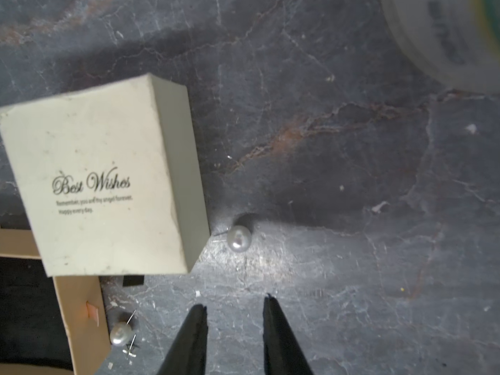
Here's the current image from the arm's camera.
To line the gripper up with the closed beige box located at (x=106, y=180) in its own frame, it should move 5.5 cm left and 4.4 cm up.
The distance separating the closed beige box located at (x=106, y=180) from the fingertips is 7.7 cm.
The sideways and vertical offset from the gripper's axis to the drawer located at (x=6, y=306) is 15.1 cm left and 5.0 cm down.
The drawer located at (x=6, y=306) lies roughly 16.5 cm from the fingertips.
